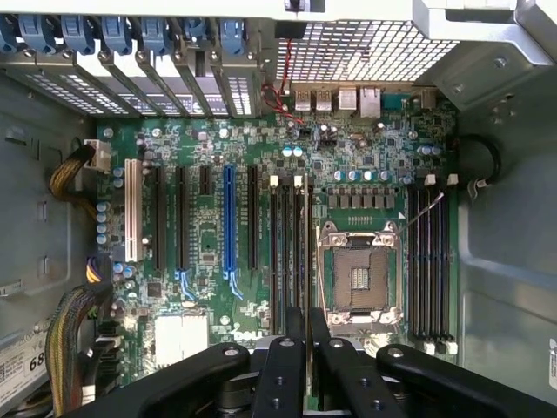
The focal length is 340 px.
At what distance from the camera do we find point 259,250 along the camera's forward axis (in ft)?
0.996

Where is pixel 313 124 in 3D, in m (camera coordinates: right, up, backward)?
(0.032, 0.079, -0.305)

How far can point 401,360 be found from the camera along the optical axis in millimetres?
97

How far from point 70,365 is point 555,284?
1.022ft

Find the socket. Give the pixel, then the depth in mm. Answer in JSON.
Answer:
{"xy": [362, 279], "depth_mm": 306}

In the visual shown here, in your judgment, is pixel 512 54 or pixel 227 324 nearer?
pixel 512 54

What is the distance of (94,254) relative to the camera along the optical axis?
0.294 metres

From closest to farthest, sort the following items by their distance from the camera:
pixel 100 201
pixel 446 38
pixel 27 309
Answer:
1. pixel 446 38
2. pixel 27 309
3. pixel 100 201

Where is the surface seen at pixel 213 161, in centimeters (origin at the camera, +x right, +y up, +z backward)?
(-5.6, 4.5, -30.1)

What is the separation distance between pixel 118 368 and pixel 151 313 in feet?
0.185

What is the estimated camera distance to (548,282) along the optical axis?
0.214 meters

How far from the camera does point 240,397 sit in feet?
0.315

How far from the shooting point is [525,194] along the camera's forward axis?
0.235 meters

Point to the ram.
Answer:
[308,348]

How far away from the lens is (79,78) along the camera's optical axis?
0.209 m

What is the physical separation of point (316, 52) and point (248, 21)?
56 millimetres

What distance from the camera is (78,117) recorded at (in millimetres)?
282

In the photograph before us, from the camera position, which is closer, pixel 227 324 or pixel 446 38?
pixel 446 38
